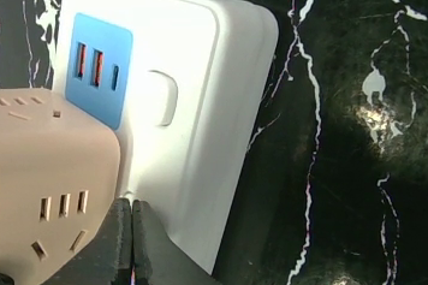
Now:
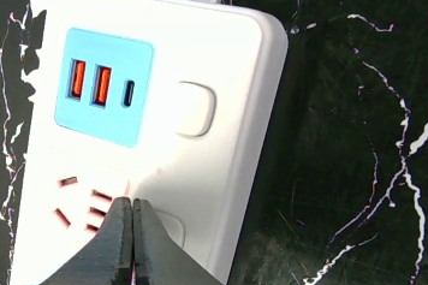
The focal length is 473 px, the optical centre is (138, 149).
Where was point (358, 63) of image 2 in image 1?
out of view
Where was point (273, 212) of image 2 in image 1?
hidden
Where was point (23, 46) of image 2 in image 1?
out of view
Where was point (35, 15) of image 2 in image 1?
out of view
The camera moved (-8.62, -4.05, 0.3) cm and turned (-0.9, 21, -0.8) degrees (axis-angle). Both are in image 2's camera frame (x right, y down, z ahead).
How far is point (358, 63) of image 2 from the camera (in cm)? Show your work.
In image 1: out of view, so can't triangulate
Depth by eye ≈ 14.5 cm
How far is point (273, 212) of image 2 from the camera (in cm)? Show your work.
In image 1: hidden, so can't triangulate
Depth by eye ≈ 16.3 cm
